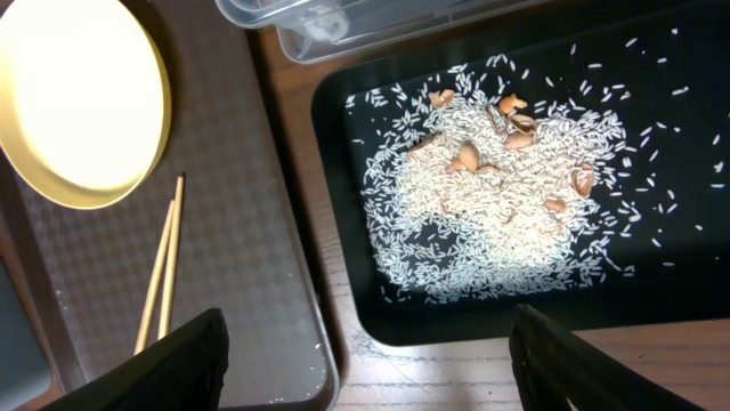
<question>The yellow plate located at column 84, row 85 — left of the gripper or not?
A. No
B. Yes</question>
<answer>B</answer>
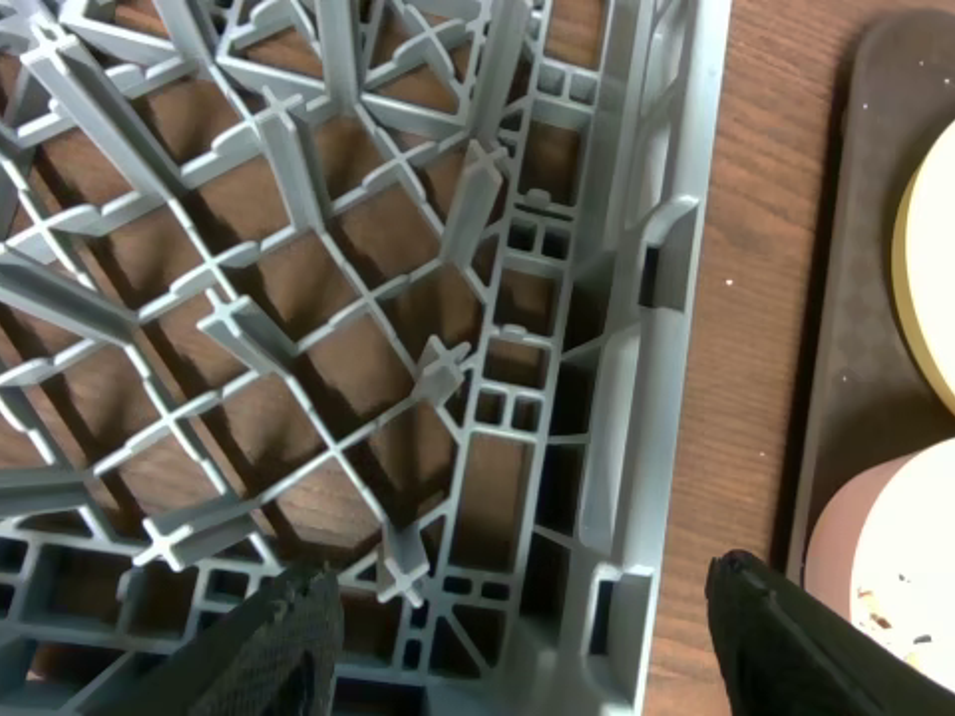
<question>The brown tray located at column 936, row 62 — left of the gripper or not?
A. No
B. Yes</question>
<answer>A</answer>
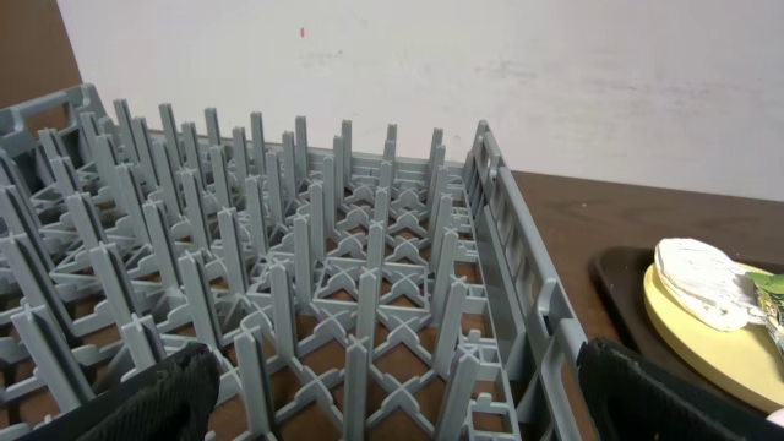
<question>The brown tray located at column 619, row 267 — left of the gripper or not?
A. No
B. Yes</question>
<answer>A</answer>
